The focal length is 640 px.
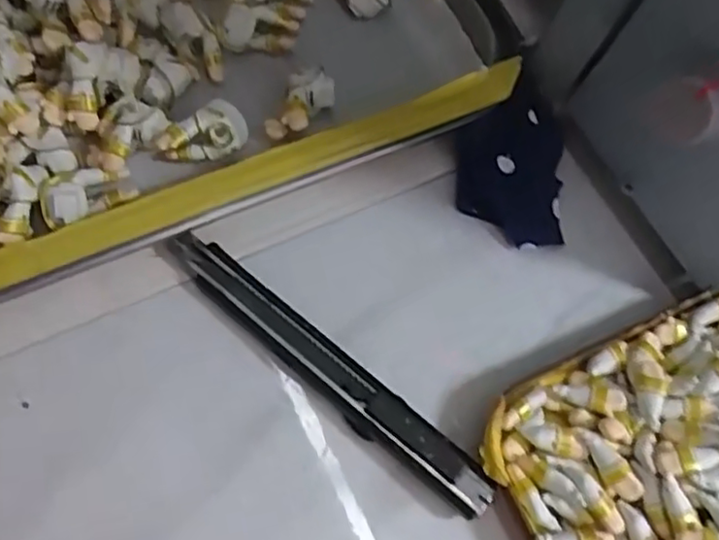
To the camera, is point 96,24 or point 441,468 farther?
point 96,24

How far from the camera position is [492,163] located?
24.8cm

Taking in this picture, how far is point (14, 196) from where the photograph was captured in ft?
0.667

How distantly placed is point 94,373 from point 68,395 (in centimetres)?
1.0

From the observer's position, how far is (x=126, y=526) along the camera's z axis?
0.187 meters

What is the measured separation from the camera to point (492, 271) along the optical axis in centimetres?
24.0

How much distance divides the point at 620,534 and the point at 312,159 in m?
0.152

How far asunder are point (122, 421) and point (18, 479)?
0.033 metres

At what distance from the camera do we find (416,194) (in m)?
0.249

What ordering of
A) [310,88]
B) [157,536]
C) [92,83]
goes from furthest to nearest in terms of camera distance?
[310,88], [92,83], [157,536]

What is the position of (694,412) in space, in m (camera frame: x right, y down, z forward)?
(0.105, 0.045, 0.206)

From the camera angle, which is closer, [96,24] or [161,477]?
[161,477]

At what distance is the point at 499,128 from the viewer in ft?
0.814

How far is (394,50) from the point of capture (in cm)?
26.7

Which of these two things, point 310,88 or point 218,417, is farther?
point 310,88

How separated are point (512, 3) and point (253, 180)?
133 millimetres

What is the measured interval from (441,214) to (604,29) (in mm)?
85

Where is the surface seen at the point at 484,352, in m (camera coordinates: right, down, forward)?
(0.044, 0.029, 0.228)

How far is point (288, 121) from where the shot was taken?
0.775 ft

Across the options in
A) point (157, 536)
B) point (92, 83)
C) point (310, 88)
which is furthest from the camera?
point (310, 88)

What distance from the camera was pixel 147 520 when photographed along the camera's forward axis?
0.189 metres

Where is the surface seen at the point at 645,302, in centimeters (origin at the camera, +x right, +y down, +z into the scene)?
(10.6, 1.2, 24.1)

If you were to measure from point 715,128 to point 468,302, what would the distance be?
0.309ft
